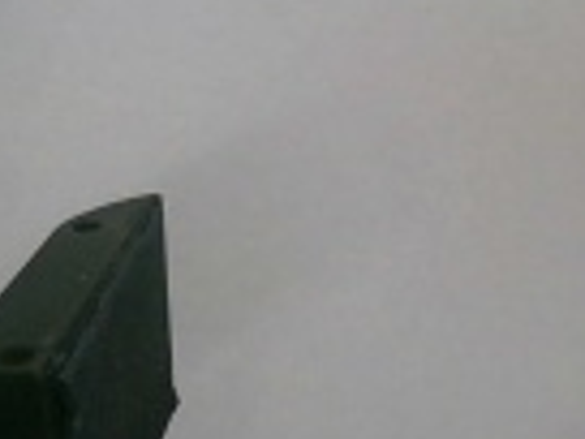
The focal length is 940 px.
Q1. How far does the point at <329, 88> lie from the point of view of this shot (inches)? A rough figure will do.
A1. Its depth is about 8 inches.

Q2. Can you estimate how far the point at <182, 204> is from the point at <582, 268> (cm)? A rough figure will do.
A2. 9 centimetres

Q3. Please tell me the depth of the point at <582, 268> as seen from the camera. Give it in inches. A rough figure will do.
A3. Roughly 8 inches.

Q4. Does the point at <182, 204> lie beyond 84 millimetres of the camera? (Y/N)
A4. Y

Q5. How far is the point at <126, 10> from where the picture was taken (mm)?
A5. Close to 190 millimetres.

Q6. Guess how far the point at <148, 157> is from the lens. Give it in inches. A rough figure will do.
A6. I'd say 7 inches.

